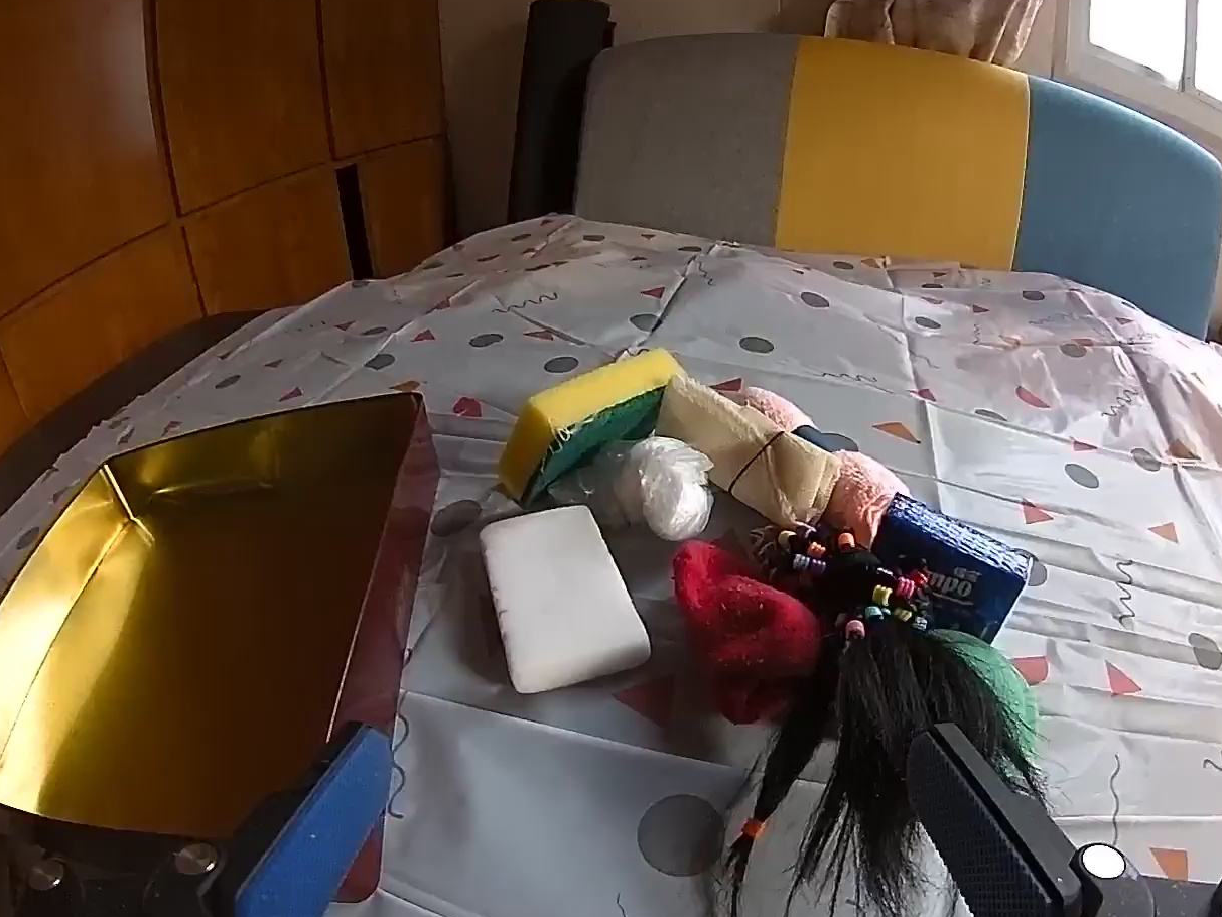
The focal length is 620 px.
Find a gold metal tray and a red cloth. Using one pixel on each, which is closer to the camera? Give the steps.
Gold metal tray: at (167, 652), depth ~ 25.8 cm
Red cloth: at (755, 639), depth ~ 22.5 cm
Compare the depths: 22.5 < 25.8
Answer: red cloth
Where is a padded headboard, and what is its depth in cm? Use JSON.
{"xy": [800, 143], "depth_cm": 79.5}
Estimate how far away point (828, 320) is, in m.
0.562
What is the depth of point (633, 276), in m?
0.616
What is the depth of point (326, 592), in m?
0.293
